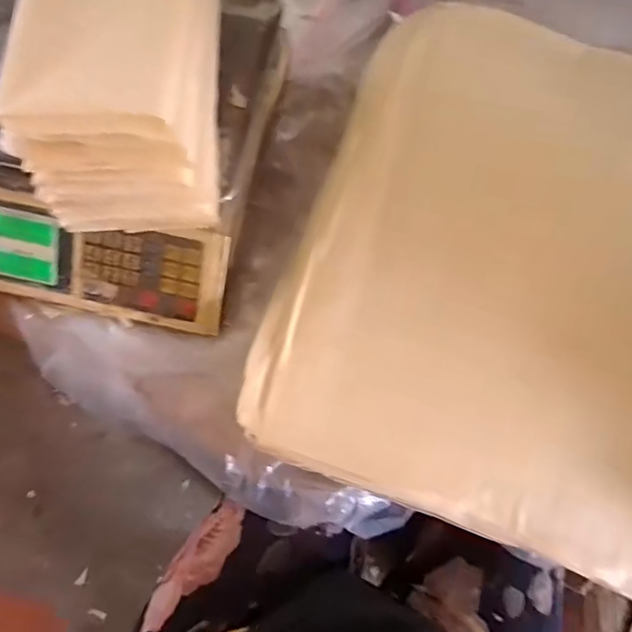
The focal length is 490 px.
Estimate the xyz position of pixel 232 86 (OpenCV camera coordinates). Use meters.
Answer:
(-0.075, -0.207, 0.436)

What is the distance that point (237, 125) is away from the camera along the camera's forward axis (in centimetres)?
42.2

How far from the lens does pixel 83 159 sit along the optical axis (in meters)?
0.315

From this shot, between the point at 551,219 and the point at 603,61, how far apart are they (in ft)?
0.665

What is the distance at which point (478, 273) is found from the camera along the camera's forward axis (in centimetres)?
44.5

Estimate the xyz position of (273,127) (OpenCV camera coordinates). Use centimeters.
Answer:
(-4.3, -19.0, 49.1)

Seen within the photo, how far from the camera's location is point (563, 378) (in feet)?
1.391

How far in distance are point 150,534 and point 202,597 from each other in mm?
461

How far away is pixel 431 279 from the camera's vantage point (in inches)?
17.30

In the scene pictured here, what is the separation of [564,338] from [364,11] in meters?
0.465

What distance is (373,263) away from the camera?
1.439 ft

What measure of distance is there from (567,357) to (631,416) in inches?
2.49

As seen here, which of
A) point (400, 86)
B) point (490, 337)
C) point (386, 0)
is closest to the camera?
point (490, 337)

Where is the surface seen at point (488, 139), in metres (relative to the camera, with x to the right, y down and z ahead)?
(0.165, -0.170, 0.474)

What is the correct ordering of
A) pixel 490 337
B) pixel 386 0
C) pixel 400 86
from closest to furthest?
pixel 490 337, pixel 400 86, pixel 386 0

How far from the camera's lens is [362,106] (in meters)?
0.474

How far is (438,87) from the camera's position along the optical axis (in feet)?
1.594

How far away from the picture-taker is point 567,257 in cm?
44.4

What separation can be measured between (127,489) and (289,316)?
63.5cm

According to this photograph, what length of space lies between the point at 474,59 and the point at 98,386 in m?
0.488

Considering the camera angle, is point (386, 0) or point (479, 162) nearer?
point (479, 162)

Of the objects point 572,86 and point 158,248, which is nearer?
point 158,248
